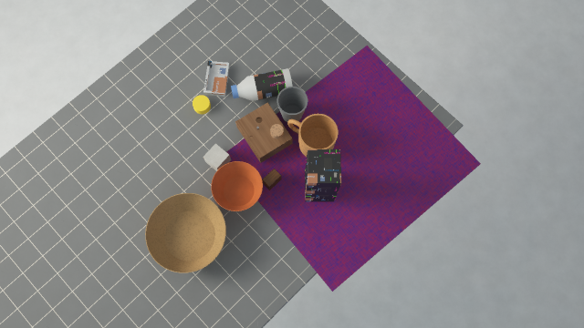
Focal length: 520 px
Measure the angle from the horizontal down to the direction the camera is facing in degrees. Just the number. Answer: 74
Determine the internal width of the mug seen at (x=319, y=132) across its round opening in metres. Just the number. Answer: 0.077
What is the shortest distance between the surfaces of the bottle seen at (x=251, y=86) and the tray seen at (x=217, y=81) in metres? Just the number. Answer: 0.016
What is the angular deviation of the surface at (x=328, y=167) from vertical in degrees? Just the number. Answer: 90
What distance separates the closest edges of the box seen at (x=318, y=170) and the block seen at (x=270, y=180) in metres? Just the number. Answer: 0.052
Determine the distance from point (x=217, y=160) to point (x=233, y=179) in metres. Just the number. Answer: 0.057
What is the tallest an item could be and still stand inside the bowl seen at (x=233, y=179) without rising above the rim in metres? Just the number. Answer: 0.045
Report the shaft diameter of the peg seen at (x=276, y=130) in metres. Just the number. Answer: 0.029
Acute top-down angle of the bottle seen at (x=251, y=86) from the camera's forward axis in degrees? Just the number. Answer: 76
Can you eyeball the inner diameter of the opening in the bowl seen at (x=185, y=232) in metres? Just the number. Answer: 0.163
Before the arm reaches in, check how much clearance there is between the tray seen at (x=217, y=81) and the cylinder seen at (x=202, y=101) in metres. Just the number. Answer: 0.010
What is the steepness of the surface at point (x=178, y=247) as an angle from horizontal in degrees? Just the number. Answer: 0
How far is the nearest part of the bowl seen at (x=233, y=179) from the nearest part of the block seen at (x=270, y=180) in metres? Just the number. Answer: 0.007
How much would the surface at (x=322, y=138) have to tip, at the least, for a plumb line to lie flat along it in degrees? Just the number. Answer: 90
